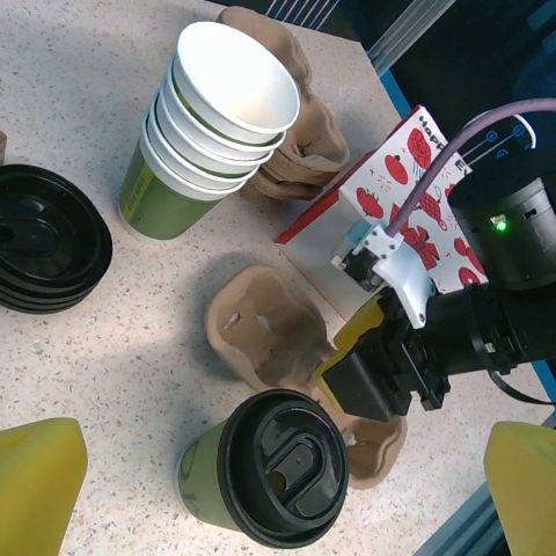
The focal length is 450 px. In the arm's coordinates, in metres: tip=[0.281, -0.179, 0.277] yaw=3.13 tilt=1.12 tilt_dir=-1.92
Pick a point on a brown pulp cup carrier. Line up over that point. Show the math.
Brown pulp cup carrier: at (266, 329)
Going straight down, the gripper lands at: (48, 510)
Gap right in the picture ~ 0.151 m
Gap up in the picture ~ 0.162 m
Picture right, in the arm's axes = (cos(yaw), sin(yaw)) = (cos(3.13), sin(3.13)) = (-1.000, 0.012)
Picture up, in the arm's axes = (-sin(yaw), cos(yaw)) = (-0.012, -1.000)
Move = gap right * picture right + gap up * picture up = 0.151 * (-1.000, 0.012) + 0.162 * (-0.012, -1.000) = (-0.153, -0.160) m
New position = tip + move = (0.281, -0.179) + (-0.153, -0.160) = (0.128, -0.339) m
Length of the move = sqrt((-0.153)**2 + (-0.160)**2) = 0.221 m
Lined up already (within 0.02 m)? 0.221 >= 0.02, so no
